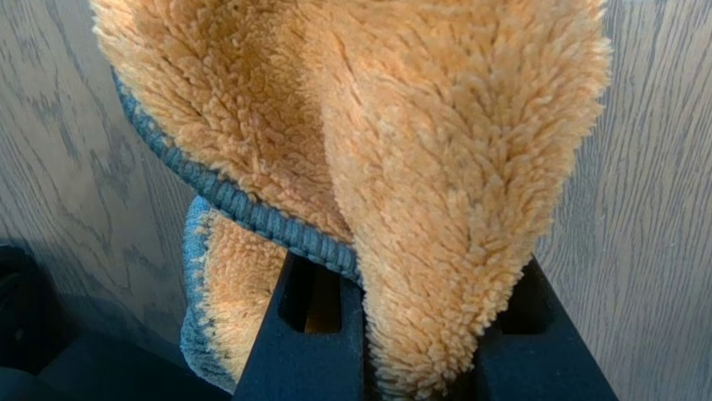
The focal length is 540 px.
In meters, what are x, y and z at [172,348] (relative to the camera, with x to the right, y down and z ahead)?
(-0.183, 0.146, 0.540)

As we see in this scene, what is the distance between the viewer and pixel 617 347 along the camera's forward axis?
1.720ft

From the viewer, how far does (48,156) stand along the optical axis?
453 mm

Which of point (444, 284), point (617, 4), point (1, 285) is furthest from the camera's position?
point (1, 285)

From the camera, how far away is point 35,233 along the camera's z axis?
1.599ft

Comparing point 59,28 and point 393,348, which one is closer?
point 393,348

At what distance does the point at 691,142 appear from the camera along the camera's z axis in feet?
1.41

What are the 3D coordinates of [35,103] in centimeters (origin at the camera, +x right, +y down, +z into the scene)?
(-26.0, -7.9, 43.3)

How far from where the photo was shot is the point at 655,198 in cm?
45.2

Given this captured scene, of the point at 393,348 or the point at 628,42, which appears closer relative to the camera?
the point at 393,348

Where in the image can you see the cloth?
(360,89)

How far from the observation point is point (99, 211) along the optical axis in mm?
476

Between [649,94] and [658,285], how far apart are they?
0.18 meters

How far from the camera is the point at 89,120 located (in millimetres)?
438

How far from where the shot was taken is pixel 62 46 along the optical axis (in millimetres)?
411

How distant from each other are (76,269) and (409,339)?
0.51m

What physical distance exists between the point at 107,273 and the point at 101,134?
0.14m

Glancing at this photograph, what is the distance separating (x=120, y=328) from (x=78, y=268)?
0.07m
